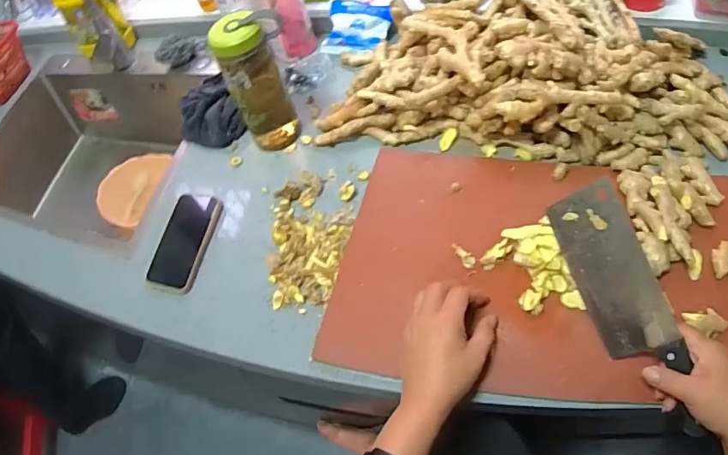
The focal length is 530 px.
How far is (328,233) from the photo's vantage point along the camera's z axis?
0.656 meters

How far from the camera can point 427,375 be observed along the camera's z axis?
1.583 ft

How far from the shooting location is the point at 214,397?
4.708ft

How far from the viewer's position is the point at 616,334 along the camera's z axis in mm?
477

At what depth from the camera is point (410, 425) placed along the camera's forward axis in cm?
46.1

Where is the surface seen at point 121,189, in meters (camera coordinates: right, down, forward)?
(-0.512, -0.058, 1.022)

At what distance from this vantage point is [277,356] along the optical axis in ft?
1.917

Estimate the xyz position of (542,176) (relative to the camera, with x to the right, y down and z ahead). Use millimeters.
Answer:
(222, -60, 626)

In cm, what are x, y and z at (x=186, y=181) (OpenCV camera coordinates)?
(-26.6, -5.9, 75.3)

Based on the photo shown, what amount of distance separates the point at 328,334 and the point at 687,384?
1.236 feet

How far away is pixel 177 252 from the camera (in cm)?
68.6

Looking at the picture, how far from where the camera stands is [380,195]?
0.665 m

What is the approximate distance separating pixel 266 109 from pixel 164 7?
53.1cm

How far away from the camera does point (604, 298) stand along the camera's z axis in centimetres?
48.1
